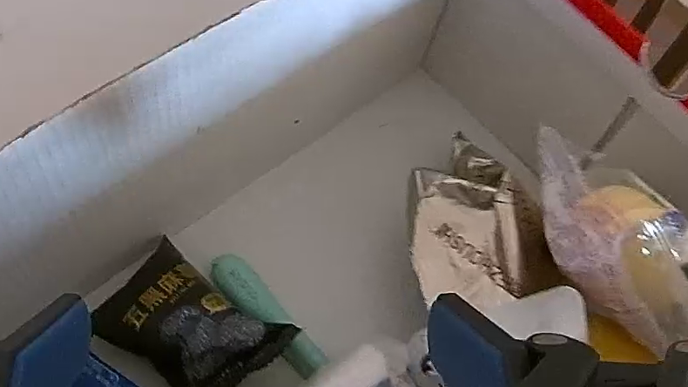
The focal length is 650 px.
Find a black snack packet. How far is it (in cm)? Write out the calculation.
Position in the image: (167, 313)
Edge pixels: (135, 274), (246, 375)
Size in pixels = sqrt((246 - 135)**2 + (375 - 274)**2) = 150 px
Real size ~ 5.7 cm
Depth = focal length * real size / size in pixels = 650 * 5.7 / 150 = 24.7 cm
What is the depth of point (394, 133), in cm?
31.9
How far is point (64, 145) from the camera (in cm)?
18.8
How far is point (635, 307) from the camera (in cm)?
19.9
